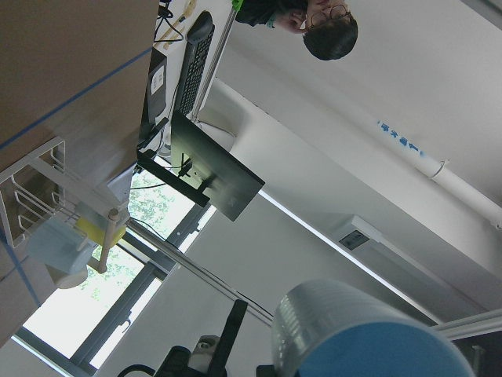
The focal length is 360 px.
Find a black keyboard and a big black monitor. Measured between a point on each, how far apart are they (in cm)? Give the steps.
Black keyboard: pixel (199, 35), depth ≈ 111.1 cm
Big black monitor: pixel (201, 161), depth ≈ 111.0 cm
Offset across the image ≈ 38.3 cm
Depth offset = 111.1 - 111.0 = 0.1 cm
Total distance = √(offset across the image² + depth offset²) = √(38.3² + 0.1²) = 38.3 cm
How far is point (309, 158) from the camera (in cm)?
244.8
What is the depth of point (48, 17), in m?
0.447
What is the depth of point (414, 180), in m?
2.488
